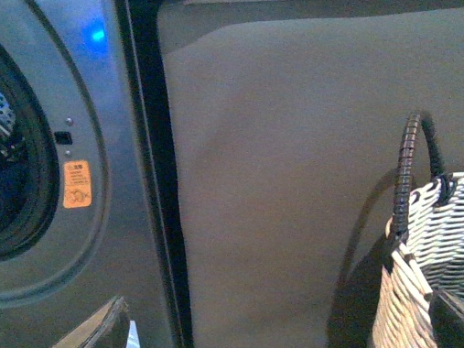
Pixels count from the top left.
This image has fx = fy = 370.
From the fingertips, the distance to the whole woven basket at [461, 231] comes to 37.7 cm.
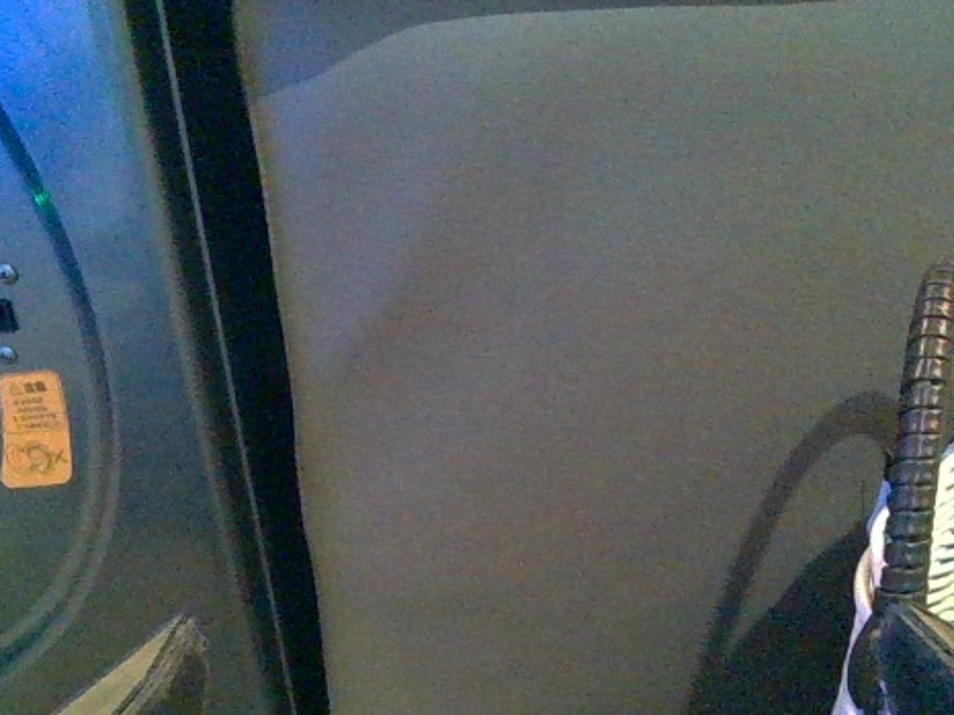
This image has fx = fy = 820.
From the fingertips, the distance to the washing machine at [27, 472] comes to 34.6 cm.
